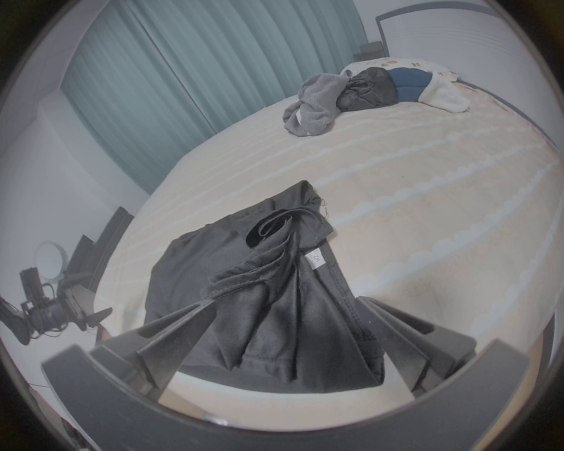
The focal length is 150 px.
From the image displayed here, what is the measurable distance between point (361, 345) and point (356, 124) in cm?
38.1

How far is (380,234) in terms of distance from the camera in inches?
5.28

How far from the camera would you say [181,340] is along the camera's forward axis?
53 mm

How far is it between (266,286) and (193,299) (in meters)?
0.108

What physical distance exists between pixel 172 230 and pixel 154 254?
0.079m

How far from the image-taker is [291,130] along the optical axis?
348 mm

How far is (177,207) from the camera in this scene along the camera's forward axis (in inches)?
16.36

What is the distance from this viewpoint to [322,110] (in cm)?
28.7

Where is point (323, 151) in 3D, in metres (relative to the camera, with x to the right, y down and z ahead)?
(0.078, -0.137, 0.259)

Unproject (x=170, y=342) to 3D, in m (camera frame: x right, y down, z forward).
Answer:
(-0.048, 0.050, 0.046)

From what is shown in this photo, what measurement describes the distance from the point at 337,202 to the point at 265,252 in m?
0.106

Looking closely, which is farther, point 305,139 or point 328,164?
point 305,139

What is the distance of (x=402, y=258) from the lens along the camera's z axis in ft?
0.367

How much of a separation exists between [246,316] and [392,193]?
8.04 inches

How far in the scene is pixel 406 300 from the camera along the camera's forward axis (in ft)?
0.303

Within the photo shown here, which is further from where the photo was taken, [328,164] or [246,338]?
[328,164]

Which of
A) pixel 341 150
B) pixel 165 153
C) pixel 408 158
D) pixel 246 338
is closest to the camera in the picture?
pixel 246 338

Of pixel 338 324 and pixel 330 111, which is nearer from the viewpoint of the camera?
pixel 338 324

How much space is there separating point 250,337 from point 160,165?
7.482ft

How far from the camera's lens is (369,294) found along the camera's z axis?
109mm

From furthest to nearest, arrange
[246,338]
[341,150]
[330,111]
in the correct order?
[330,111], [341,150], [246,338]

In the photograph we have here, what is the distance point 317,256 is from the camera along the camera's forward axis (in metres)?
0.150

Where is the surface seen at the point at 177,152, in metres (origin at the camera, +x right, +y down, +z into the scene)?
(-1.213, -0.857, 1.456)
